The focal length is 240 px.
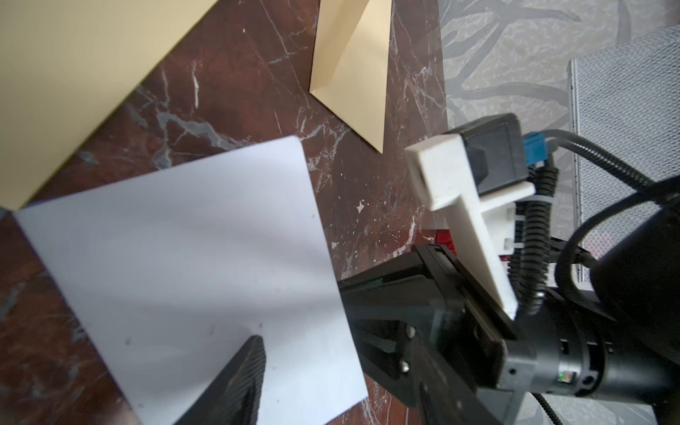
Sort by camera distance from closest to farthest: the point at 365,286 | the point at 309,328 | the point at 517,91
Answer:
the point at 309,328 < the point at 365,286 < the point at 517,91

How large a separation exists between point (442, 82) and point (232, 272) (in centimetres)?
56.6

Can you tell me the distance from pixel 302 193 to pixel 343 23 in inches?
5.61

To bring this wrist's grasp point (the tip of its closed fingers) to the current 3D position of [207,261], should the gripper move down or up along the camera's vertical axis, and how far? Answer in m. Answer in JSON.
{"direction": "up", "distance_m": 0.032}

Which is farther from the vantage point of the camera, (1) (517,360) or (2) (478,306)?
(2) (478,306)

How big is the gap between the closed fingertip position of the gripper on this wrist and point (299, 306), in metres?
0.024

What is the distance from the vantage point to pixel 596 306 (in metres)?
0.128

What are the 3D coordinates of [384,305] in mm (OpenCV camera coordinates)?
(24, 46, 126)

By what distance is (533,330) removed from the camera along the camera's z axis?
0.122 meters

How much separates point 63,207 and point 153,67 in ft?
0.192

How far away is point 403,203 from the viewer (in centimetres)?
30.4

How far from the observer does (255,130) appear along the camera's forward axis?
135 mm

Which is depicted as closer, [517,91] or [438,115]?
[438,115]

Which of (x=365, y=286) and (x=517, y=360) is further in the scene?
(x=365, y=286)

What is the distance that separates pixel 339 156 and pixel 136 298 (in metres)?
0.154

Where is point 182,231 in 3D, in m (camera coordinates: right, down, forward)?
(-0.057, 0.007, 0.087)

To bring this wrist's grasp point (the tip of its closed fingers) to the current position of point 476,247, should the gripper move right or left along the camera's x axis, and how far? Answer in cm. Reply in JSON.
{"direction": "right", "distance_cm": 6.8}

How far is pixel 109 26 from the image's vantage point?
8.6 cm

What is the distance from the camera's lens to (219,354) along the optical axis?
0.095m

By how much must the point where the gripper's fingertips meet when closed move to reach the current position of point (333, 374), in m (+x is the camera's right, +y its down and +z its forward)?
(-0.002, 0.025, 0.022)

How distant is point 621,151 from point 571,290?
19.53 inches

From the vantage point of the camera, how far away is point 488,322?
111 millimetres

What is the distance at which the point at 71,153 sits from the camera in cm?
7.7

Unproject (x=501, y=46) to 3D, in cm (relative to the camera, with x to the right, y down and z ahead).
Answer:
(34.4, -32.6, 50.3)

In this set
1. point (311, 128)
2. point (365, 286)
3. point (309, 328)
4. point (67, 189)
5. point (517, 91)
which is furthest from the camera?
point (517, 91)

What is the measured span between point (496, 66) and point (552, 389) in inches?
23.15

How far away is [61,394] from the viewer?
0.244 ft
